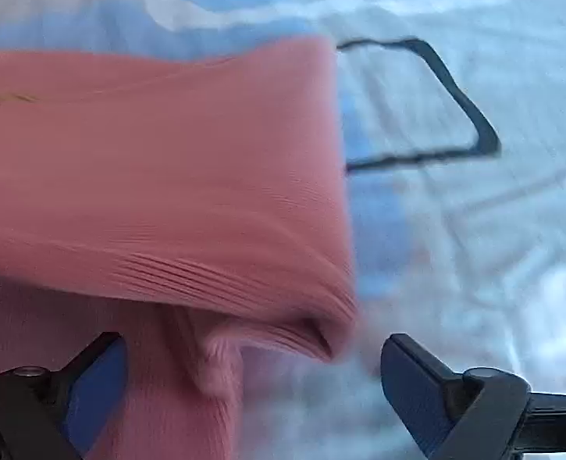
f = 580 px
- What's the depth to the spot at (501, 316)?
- 0.179m.
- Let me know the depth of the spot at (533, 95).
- 0.268m.
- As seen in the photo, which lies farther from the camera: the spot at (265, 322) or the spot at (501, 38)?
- The spot at (501, 38).
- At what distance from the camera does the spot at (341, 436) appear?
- 0.152m.
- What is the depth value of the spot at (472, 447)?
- 0.073m.
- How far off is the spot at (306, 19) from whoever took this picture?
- 0.328m.
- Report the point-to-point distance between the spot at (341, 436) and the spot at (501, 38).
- 0.258m.
